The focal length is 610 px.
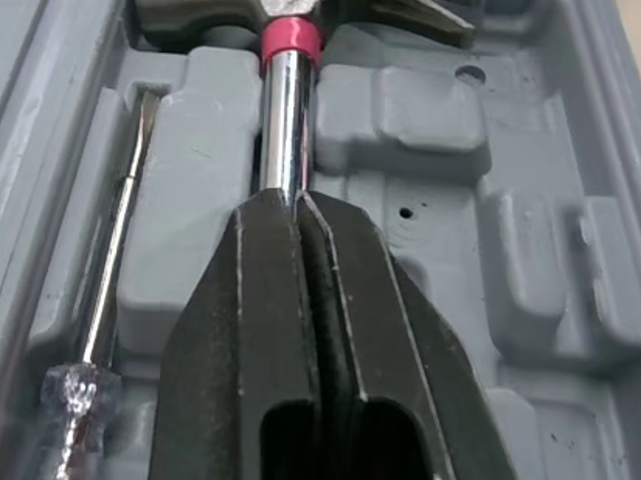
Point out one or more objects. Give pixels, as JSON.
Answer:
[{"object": "clear-handled screwdriver", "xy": [81, 373]}]

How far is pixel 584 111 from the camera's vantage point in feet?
0.45

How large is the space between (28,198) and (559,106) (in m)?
0.12

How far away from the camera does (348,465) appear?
6.2 cm

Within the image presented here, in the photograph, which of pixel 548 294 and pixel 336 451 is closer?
pixel 336 451

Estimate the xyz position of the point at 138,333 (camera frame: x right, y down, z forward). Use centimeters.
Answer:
(-3.0, 1.5, 9.8)

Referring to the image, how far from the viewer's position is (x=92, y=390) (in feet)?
0.30

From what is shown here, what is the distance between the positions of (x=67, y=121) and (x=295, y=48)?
0.05 meters

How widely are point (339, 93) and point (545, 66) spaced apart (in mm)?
62

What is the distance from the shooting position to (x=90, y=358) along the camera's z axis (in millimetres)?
96

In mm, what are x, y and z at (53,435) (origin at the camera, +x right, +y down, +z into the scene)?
(-41, 30, 90)

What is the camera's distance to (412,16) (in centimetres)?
13.9

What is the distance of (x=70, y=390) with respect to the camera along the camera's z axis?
92 mm

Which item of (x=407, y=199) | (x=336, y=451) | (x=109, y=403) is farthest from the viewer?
(x=407, y=199)

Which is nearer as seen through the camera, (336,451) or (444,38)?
(336,451)

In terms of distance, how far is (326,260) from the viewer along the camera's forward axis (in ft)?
0.27

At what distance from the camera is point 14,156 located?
0.10 m

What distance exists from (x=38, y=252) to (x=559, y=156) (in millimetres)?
107
